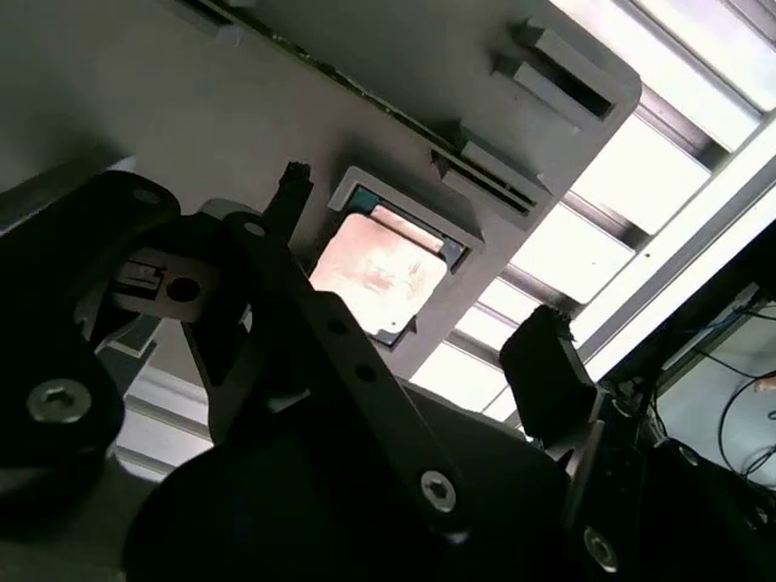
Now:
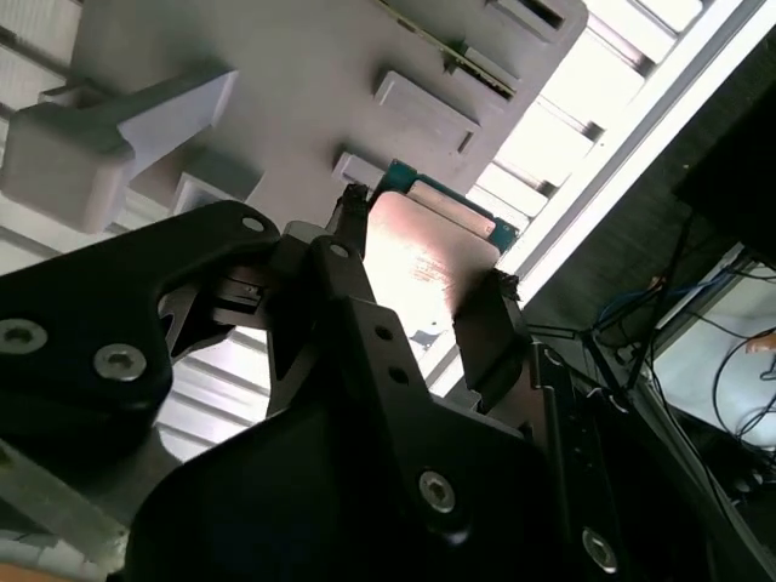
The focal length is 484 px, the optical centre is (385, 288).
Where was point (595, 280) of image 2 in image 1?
hidden
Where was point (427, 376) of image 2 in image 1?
hidden
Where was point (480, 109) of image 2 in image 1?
[483, 213]
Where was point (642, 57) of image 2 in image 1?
[710, 143]
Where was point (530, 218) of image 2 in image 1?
hidden
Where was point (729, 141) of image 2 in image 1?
hidden
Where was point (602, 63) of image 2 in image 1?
[653, 152]
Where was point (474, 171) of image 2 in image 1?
[473, 290]
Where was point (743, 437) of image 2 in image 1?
[750, 476]
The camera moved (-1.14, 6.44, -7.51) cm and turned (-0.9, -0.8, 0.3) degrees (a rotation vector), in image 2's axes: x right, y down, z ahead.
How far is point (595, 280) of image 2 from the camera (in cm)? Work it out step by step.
Match in image 1: hidden, so can't triangulate
Estimated depth ≈ 130.2 cm
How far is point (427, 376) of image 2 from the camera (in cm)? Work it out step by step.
Match in image 1: hidden, so can't triangulate
Estimated depth ≈ 36.6 cm
